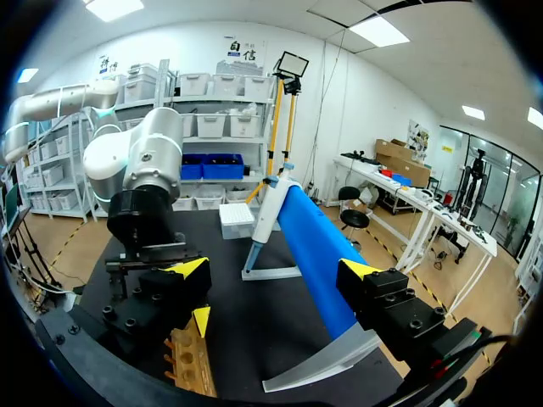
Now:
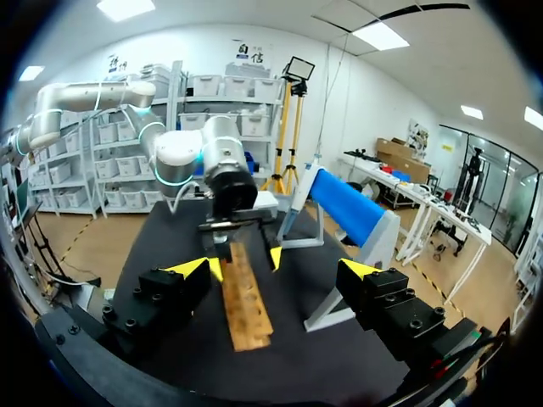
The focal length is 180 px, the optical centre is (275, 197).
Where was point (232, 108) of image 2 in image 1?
[220, 107]
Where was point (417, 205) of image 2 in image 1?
[419, 211]
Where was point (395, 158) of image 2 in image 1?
[395, 160]
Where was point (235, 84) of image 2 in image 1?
[224, 82]
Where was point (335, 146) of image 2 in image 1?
[332, 147]
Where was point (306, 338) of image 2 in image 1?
[264, 398]
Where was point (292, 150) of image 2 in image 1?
[285, 152]
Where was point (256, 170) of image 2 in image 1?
[247, 174]
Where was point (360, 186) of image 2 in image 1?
[357, 191]
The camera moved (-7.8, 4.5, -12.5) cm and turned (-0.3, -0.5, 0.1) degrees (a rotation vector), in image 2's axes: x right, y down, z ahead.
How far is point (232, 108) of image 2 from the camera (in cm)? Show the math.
In image 1: (220, 107)
Lens distortion: too large to triangulate
Depth by eye ≈ 197.5 cm
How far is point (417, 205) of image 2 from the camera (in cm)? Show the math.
In image 1: (419, 211)
Lens distortion: too large to triangulate
Depth by eye ≈ 293.8 cm
